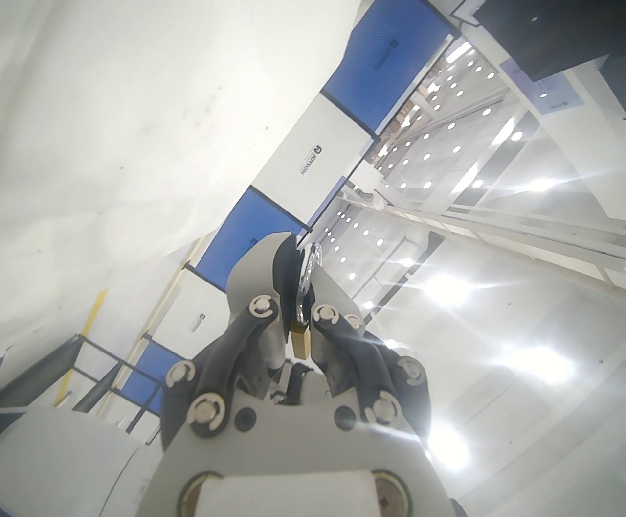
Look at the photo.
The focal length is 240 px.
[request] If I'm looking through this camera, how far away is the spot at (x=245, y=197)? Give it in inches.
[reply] 124.3 in
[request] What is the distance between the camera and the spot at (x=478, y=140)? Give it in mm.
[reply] 4986 mm
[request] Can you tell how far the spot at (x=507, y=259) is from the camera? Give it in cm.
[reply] 458.9 cm
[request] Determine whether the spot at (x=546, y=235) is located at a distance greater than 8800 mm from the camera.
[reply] nope
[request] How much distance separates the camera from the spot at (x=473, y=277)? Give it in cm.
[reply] 491.1 cm
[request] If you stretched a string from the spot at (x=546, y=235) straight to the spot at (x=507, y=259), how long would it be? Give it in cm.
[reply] 87.2 cm
